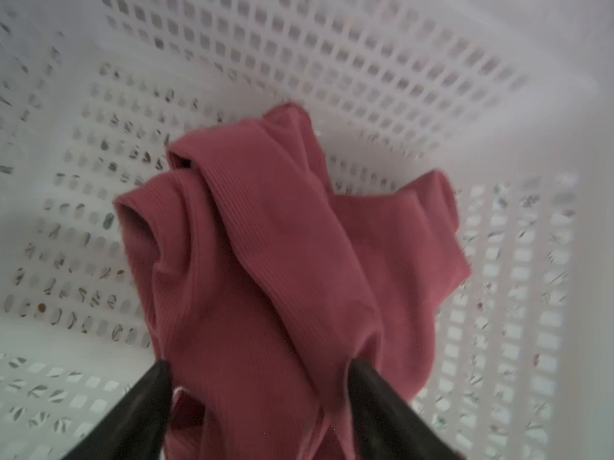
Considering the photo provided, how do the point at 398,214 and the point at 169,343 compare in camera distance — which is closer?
the point at 169,343

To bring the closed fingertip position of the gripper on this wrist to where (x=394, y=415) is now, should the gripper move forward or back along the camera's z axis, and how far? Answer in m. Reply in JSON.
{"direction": "back", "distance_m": 0.026}

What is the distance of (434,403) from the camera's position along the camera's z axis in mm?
171

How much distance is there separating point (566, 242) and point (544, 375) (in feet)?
0.201

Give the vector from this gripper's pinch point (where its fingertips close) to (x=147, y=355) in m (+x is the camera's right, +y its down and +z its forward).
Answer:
(-0.091, 0.029, 0.066)

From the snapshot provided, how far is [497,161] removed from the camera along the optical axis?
17.9 centimetres

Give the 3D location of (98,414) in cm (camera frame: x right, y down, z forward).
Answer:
(-13.6, 11.3, 14.7)

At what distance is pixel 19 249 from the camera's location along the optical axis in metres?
0.131

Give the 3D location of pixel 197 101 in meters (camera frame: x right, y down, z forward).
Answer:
(-0.080, -0.087, 0.175)

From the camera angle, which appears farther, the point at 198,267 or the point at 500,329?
the point at 500,329

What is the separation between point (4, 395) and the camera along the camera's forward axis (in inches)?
5.12

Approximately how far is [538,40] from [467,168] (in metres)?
0.069

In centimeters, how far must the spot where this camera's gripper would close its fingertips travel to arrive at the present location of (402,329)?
8.1

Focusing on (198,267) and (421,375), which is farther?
(421,375)

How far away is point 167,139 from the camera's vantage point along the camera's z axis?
16.7cm

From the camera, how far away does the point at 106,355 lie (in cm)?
15.1

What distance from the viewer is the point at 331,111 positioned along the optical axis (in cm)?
19.0

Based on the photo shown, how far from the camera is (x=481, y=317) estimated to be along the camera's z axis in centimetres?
16.8

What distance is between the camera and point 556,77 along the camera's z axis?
155 millimetres

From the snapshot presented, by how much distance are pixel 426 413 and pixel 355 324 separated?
0.119 meters

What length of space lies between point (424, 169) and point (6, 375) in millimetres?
318

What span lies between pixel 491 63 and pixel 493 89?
0.016 m

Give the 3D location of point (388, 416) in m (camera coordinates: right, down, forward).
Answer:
(0.019, 0.044, 0.069)

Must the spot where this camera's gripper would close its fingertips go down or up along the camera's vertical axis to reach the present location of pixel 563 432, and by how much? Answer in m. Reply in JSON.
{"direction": "down", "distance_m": 0.033}

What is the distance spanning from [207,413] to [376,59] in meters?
0.180
